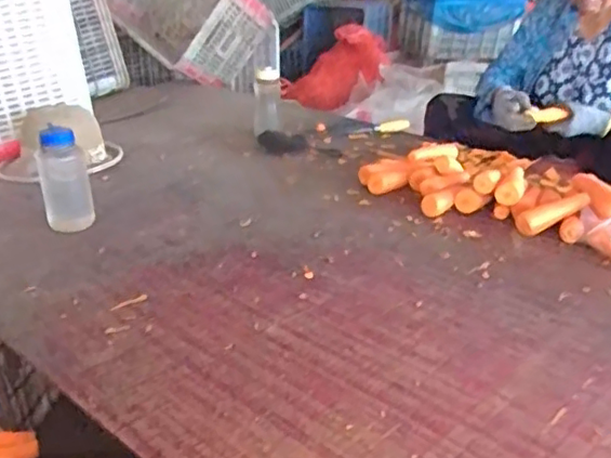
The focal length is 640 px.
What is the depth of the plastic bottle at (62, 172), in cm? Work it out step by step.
Edge pixels: (54, 125), (74, 233)
Physical span ≈ 19.1 cm
Span in the image = √((74 - 54)² + (233 - 125)²) = 110 px
Distance = focal length · physical span / span in the image = 640 · 19.1 / 110 = 111.1 cm
